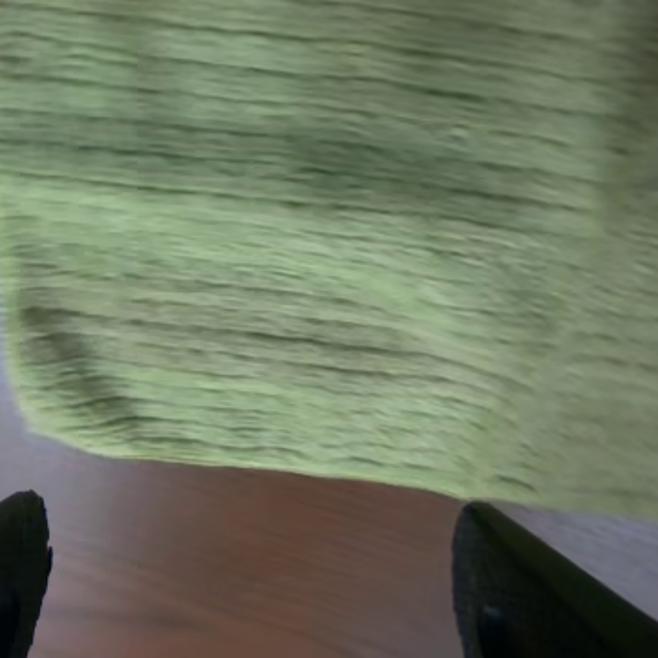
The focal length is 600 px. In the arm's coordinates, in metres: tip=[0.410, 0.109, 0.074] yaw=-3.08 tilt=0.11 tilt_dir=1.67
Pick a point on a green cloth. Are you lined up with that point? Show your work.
Green cloth: at (419, 236)
Spot straight below the gripper: (249, 294)
Error right in the picture: about 0.044 m
Error up in the picture: about 0.019 m
Picture right, in the arm's axes = (cos(yaw), sin(yaw)) = (cos(-3.08), sin(-3.08)) = (-0.998, -0.062)
Picture up, in the arm's axes = (-sin(yaw), cos(yaw)) = (0.062, -0.998)
Move = error right * picture right + error up * picture up = 0.044 * (-0.998, -0.062) + 0.019 * (0.062, -0.998) = (-0.043, -0.022) m
Target = tip + move = (0.410, 0.109) + (-0.043, -0.022) = (0.367, 0.087) m
Distance to move = sqrt((-0.043)^2 + (-0.022)^2) = 0.048 m
Lined up (within 0.02 m)? 0.048 >= 0.02, so no
